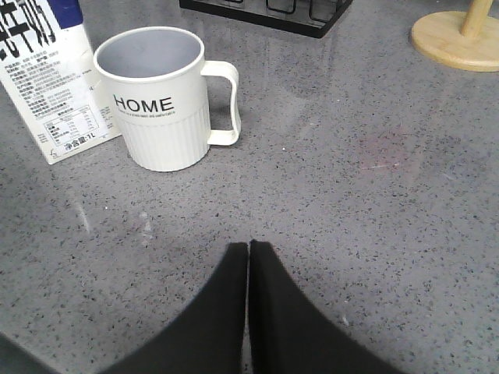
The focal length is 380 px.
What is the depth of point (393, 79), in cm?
43.1
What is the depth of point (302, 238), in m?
0.289
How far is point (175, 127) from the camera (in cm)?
30.2
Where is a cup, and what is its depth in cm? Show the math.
Location: (153, 68)
Edge pixels: (151, 26), (199, 159)
Size in pixels = √((199 - 151)² + (159 - 26)²) = 141 px
True size ≈ 11.9 cm
Depth = focal length · true size / size in pixels = 380 · 11.9 / 141 = 32.1 cm
